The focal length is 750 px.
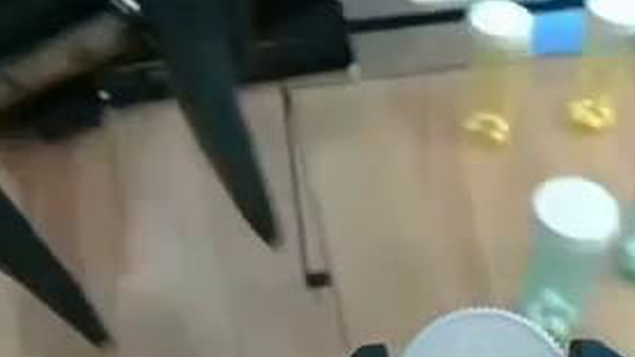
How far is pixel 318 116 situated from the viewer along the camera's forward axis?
36.1cm

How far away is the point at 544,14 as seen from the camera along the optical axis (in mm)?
357

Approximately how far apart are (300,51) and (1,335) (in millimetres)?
307

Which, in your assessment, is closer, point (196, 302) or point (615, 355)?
point (615, 355)

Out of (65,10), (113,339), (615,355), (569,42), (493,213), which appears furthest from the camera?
(113,339)

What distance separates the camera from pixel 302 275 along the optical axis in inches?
18.80

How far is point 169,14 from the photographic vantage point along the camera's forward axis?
0.218 meters

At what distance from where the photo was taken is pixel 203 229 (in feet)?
1.679

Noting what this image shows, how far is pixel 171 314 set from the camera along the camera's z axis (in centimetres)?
46.2

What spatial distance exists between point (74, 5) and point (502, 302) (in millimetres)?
175

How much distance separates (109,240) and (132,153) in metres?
0.086

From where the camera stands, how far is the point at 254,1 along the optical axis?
238mm

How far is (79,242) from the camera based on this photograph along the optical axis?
509mm

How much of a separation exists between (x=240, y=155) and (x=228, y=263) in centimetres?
30.2

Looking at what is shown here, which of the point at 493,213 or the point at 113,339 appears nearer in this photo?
the point at 493,213

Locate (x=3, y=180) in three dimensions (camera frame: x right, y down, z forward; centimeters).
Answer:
(-21.8, 0.4, 55.6)

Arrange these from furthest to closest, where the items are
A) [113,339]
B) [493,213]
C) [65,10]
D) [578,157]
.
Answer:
[113,339] → [578,157] → [493,213] → [65,10]

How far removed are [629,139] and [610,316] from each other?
10.6 cm

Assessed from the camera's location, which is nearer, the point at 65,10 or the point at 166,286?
the point at 65,10

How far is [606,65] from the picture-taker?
32.1 centimetres

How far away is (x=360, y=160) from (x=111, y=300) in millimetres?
215

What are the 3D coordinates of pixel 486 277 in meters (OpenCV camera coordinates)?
(0.067, 0.039, 0.285)

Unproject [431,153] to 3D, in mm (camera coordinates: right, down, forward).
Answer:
(53, -11, 339)
